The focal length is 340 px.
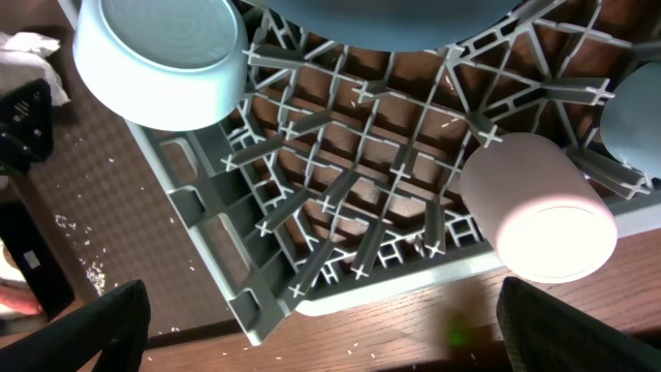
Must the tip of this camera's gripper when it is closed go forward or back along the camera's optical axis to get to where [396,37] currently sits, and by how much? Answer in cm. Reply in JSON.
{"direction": "forward", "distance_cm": 6.6}

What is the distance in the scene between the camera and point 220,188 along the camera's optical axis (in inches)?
11.55

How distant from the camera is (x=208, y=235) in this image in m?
0.261

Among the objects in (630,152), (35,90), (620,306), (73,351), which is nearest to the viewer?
(73,351)

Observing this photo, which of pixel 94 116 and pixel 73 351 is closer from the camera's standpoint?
pixel 73 351

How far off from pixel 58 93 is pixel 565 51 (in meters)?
0.487

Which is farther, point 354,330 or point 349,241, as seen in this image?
point 354,330

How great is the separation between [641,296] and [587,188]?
0.566 feet

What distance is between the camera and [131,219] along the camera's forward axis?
1.332 ft

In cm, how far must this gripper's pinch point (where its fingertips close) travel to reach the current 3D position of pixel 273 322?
21.3

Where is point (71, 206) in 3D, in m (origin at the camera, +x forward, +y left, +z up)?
(0.431, 0.332, -0.028)

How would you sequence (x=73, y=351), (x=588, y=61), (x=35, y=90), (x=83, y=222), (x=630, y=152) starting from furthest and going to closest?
(x=83, y=222) > (x=35, y=90) > (x=588, y=61) > (x=630, y=152) > (x=73, y=351)

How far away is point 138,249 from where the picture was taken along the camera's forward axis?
0.417 m

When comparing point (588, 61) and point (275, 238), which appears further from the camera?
point (275, 238)

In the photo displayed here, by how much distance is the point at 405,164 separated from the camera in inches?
8.49

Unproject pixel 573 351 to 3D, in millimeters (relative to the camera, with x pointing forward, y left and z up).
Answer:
(61, -45, -31)

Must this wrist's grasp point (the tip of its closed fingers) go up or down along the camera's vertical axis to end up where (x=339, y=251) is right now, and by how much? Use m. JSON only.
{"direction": "down", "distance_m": 0.030}

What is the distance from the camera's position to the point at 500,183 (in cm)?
19.7

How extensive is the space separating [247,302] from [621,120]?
0.289 meters

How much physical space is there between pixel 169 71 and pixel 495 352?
364mm

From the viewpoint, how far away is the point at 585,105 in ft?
0.767

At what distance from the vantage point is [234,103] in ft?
0.845

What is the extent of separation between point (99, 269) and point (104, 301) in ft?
1.516

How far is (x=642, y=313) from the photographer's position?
0.270 meters

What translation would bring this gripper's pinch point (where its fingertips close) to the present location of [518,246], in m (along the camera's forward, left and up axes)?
(0.085, -0.104, 0.001)

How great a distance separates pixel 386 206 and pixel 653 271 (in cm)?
21.1

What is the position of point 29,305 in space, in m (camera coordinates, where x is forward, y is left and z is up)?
(0.486, 0.436, -0.177)
